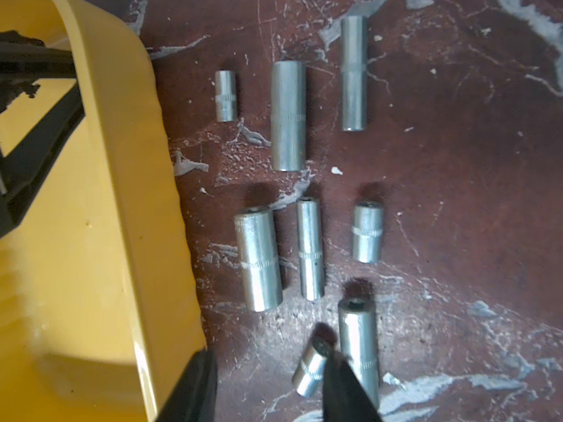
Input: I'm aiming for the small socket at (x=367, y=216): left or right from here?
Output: Right
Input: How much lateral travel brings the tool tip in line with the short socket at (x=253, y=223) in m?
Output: 0.007 m to the left
